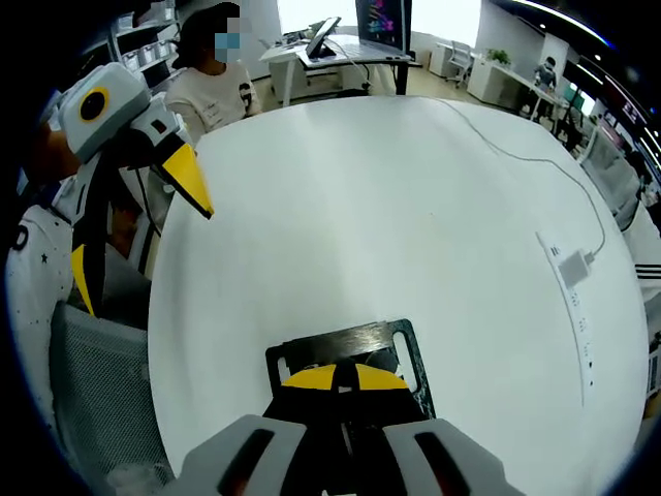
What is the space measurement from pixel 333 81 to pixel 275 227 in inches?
122.08

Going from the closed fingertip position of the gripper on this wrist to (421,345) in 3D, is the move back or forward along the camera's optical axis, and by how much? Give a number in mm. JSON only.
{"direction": "forward", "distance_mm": 61}

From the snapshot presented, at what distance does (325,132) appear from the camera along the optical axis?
34.4 centimetres

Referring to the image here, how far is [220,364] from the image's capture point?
182 mm

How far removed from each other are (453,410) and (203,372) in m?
0.255

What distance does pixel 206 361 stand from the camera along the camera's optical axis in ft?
0.600

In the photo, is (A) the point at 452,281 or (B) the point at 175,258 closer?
(A) the point at 452,281

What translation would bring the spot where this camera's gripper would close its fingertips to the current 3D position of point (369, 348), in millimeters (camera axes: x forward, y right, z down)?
(20, 16, -1)

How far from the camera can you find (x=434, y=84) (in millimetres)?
2326

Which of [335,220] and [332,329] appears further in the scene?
[335,220]

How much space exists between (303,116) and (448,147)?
0.298 m

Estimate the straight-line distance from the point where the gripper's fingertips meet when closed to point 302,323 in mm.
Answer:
86

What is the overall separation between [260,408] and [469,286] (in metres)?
0.247

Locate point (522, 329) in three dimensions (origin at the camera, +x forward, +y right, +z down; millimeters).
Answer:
(181, 210, 77)

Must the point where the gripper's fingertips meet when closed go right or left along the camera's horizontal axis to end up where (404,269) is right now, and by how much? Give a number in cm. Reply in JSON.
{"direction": "right", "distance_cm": 6.2}

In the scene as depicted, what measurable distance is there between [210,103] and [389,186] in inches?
26.60

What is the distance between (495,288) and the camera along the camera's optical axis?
206 mm

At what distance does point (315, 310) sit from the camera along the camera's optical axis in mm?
207

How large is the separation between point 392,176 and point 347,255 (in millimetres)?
141

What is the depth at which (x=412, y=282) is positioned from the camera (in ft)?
0.706

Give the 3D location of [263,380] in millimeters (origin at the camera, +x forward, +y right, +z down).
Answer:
(176, -72, 111)

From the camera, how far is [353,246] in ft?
0.776

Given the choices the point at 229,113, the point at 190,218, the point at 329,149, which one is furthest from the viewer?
the point at 229,113

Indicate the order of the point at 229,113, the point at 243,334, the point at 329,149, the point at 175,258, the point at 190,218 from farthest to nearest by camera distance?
the point at 229,113, the point at 329,149, the point at 190,218, the point at 175,258, the point at 243,334

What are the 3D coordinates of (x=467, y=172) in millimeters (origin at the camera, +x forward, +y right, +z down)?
(291, 205, -146)

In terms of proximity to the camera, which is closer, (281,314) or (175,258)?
(281,314)

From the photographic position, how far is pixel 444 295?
20.7 cm
